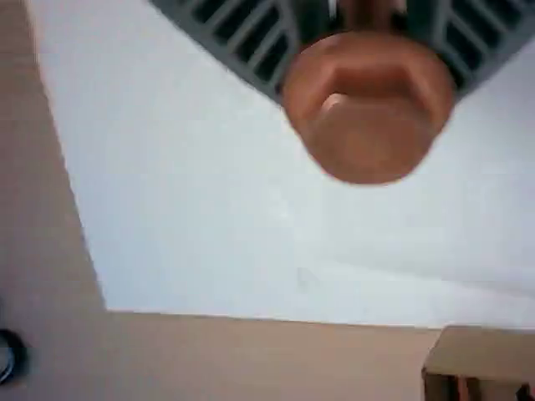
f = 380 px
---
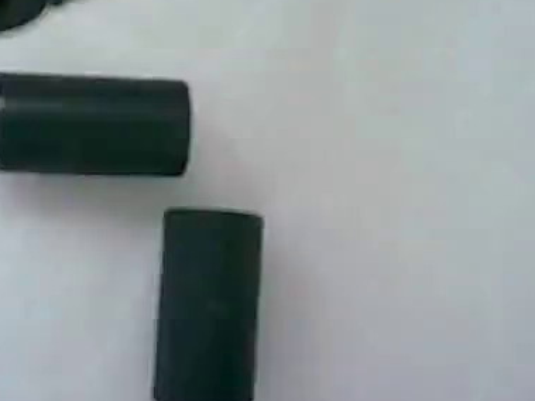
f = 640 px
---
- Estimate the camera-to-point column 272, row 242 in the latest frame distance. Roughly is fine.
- That's 27 cm.
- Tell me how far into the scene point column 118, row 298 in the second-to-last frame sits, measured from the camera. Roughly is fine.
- The camera is 30 cm from point column 118, row 298 in the second-to-last frame.
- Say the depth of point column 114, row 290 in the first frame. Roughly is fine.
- Its depth is about 30 cm.
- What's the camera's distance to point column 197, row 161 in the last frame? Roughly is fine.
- Looks like 26 cm.
